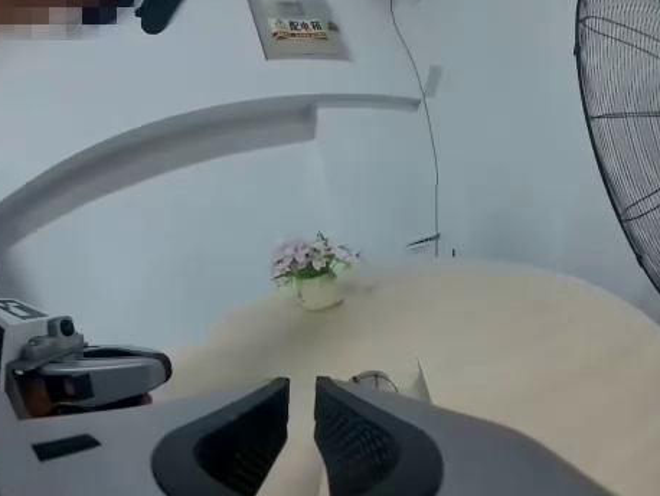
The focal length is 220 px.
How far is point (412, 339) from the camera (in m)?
0.308
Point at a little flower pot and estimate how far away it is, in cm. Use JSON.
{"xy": [320, 293], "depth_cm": 49.6}
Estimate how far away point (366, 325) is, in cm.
39.2
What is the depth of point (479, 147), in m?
0.880
